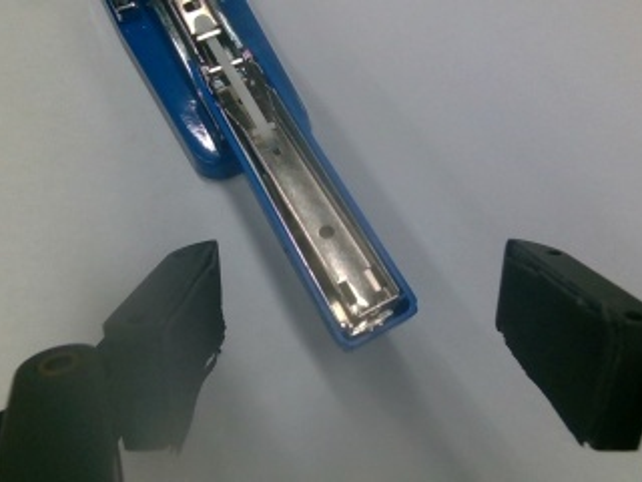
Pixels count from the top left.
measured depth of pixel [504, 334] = 9.8 cm.
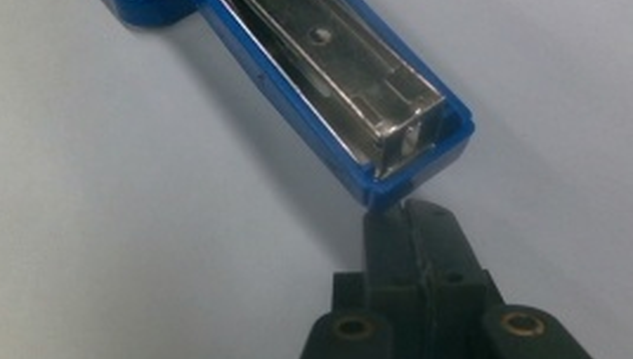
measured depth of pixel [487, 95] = 13.0 cm.
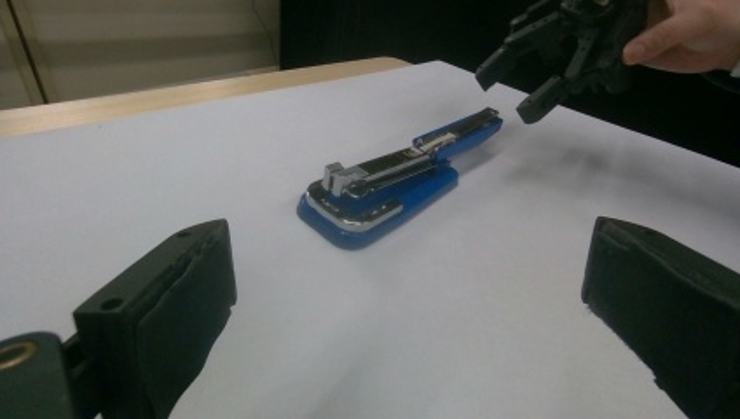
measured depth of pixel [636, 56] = 29.3 cm.
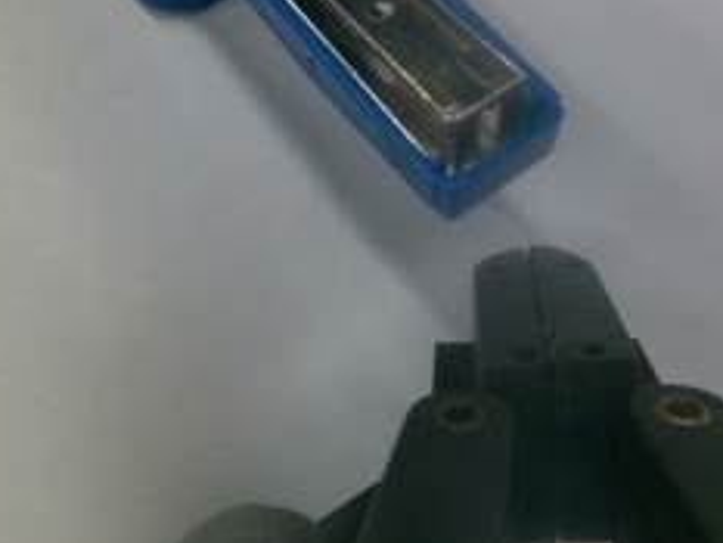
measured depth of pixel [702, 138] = 12.8 cm.
